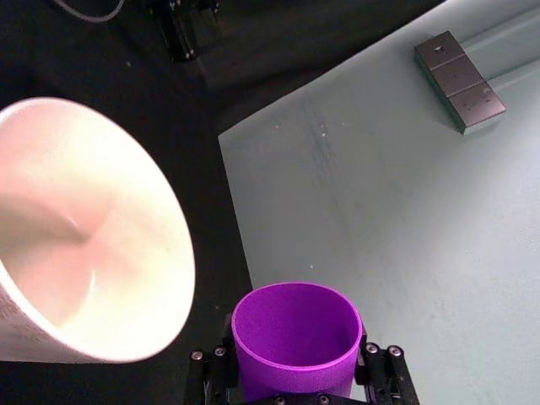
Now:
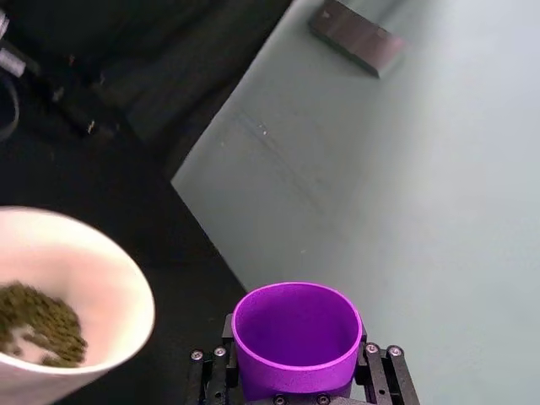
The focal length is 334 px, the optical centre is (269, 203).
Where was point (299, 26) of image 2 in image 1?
[405, 48]
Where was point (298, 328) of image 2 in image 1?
moved
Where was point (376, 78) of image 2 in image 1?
[460, 132]
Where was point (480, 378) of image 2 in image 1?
out of view
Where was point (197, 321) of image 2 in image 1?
[202, 302]
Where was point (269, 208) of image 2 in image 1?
[295, 210]
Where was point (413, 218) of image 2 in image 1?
[435, 285]
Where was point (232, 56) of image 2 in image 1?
[327, 47]
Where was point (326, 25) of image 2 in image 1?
[433, 59]
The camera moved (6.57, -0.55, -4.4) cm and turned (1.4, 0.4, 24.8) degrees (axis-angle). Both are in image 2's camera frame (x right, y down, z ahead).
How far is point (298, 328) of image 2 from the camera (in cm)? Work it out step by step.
Same point in image 1: it moved, so can't triangulate
Depth ≈ 16.2 cm
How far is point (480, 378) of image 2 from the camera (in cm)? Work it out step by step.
Same point in image 1: out of view, so can't triangulate
Depth ≈ 61.9 cm
